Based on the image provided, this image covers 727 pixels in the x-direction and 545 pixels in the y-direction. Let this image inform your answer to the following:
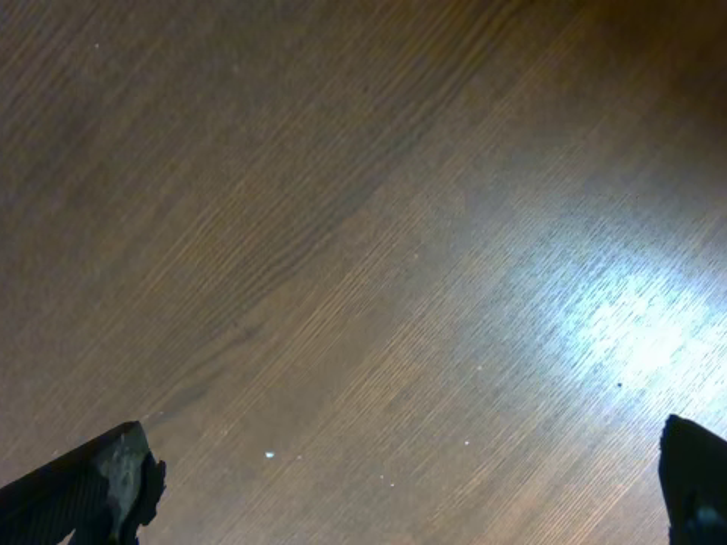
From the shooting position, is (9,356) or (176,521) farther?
(176,521)

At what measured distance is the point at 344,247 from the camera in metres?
0.309

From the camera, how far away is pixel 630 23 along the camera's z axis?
0.985ft

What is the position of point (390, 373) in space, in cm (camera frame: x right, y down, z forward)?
(1.8, 6.6, 32.5)

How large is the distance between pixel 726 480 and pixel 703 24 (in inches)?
13.50

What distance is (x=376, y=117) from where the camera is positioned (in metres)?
0.298

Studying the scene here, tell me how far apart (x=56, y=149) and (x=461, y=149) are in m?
0.238

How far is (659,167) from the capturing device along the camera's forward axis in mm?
316

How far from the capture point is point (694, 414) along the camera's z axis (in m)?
0.347

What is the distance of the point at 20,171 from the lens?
28.9 cm

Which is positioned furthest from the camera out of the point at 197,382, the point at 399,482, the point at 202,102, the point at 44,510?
the point at 399,482

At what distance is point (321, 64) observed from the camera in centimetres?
29.2

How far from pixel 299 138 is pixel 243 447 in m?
0.201

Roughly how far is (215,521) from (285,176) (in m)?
0.233

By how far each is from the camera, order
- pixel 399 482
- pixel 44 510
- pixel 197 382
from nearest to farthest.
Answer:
pixel 44 510 < pixel 197 382 < pixel 399 482

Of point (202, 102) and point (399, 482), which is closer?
point (202, 102)

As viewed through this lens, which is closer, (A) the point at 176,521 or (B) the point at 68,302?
(B) the point at 68,302

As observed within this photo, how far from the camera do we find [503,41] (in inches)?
11.68

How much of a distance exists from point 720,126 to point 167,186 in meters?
0.358

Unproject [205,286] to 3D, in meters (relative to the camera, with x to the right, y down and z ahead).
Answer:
(-0.097, 0.009, 0.307)

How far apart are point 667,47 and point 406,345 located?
256 millimetres

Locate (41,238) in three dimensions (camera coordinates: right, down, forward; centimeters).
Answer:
(-18.9, -2.0, 29.6)

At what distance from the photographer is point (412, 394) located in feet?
1.077
